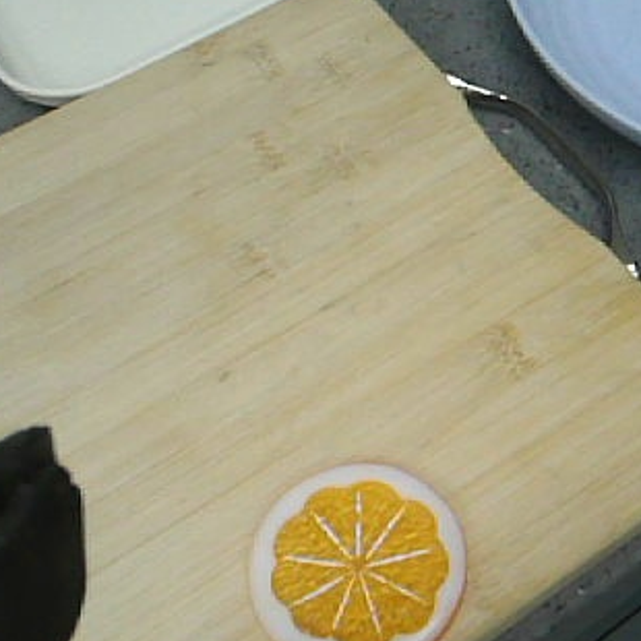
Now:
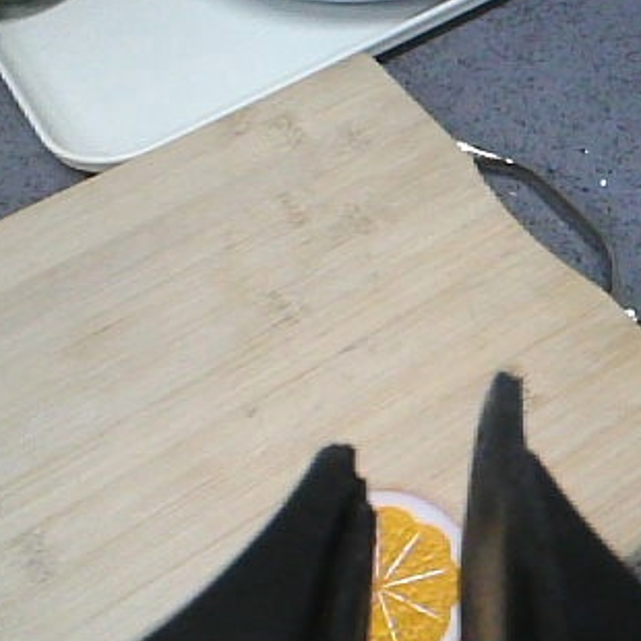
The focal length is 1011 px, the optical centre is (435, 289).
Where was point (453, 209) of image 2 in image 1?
[442, 152]
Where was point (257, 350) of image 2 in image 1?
[230, 307]
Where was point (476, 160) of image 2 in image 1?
[466, 95]
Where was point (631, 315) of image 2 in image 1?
[632, 270]
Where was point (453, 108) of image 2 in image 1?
[442, 36]
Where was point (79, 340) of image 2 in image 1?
[37, 294]
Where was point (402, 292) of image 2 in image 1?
[386, 244]
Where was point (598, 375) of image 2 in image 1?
[596, 336]
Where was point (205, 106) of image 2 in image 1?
[172, 31]
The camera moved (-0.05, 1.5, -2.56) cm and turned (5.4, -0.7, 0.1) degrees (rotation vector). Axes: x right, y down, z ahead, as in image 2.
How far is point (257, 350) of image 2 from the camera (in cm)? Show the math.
Same point in image 1: (230, 307)
Lens distortion: small
Without the rotation = (230, 307) rotated by (-5.4, 0.7, -0.1) degrees = (242, 403)
Shift in y = 403 - 350 = 53 px
Pixels from centre = 403 - 289 = 114 px
Depth = (focal length × move down - pixels from centre × move ahead) / shift = (1011 × 1.5 - 114 × (-2.56)) / 53 = (1516.5 - (-291.84)) / 53 = 1808.34 / 53 = 34.1 cm
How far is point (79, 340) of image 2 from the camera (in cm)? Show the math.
Same point in image 1: (37, 294)
Lens distortion: small
Without the rotation = (37, 294) rotated by (-5.4, 0.7, -0.1) degrees = (49, 390)
Shift in y = 390 - 340 = 50 px
Pixels from centre = 390 - 289 = 101 px
Depth = (focal length × move down - pixels from centre × move ahead) / shift = (1011 × 1.5 - 101 × (-2.56)) / 50 = (1516.5 - (-258.56)) / 50 = 1775.06 / 50 = 35.5 cm
